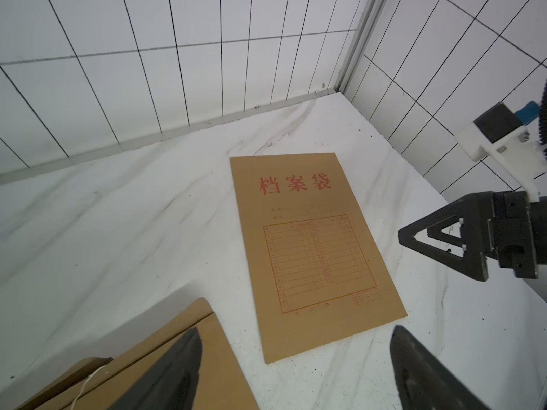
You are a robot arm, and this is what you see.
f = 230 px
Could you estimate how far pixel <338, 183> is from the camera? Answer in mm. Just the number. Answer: 474
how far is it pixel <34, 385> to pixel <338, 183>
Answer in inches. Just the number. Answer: 19.4
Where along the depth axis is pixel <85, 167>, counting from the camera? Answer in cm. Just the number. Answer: 38.1
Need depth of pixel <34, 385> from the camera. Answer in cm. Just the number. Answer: 25.0
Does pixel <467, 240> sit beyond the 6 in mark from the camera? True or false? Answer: true
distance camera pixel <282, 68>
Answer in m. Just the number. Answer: 0.512
